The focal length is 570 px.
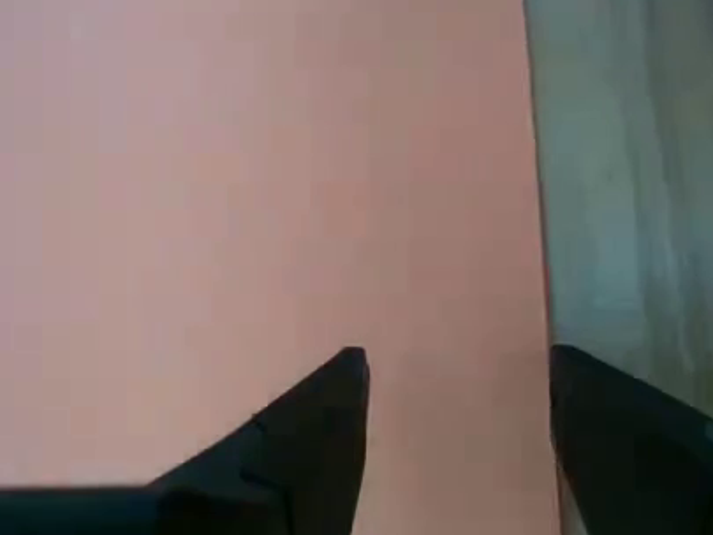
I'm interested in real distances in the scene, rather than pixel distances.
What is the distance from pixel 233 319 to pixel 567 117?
0.103 m

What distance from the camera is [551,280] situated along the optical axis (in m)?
0.123

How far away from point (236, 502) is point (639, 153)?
11.1cm

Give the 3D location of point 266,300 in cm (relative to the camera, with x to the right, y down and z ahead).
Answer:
(-2.4, 0.9, 15.8)

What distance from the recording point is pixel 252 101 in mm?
169

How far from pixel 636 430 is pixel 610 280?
0.179 ft

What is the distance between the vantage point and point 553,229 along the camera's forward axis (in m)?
0.124

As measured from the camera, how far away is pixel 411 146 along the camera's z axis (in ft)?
0.472

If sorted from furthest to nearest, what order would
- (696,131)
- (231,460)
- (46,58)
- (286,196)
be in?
(46,58) > (286,196) > (696,131) > (231,460)

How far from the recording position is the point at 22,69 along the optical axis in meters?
0.221

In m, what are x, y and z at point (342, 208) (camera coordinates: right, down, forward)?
(-0.003, -0.015, 0.151)

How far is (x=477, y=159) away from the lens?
5.32 inches

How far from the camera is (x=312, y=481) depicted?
0.213 feet

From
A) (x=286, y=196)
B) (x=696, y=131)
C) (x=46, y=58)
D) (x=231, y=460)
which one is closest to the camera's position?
(x=231, y=460)

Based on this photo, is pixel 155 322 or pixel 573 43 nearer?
pixel 573 43

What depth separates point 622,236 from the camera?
11.8 cm

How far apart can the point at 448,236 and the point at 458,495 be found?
0.197 feet

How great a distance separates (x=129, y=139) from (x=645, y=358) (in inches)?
6.51

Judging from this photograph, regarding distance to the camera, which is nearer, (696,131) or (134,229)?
(696,131)

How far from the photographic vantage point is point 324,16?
0.162 m

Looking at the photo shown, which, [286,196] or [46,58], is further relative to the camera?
[46,58]

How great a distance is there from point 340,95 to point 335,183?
0.024 metres

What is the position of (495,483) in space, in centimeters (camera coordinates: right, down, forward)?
(3.1, 4.8, 12.3)
